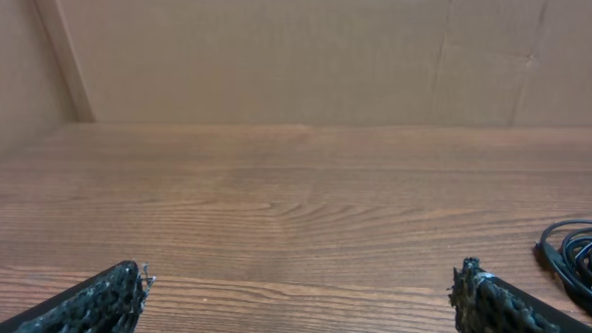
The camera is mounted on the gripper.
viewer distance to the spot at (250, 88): 605 mm
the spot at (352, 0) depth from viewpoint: 511 mm
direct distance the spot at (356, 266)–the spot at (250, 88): 402 mm
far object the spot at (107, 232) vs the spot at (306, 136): the spot at (306, 136)
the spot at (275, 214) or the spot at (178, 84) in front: the spot at (275, 214)
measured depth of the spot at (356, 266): 316 mm
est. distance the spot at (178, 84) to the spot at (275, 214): 368 mm
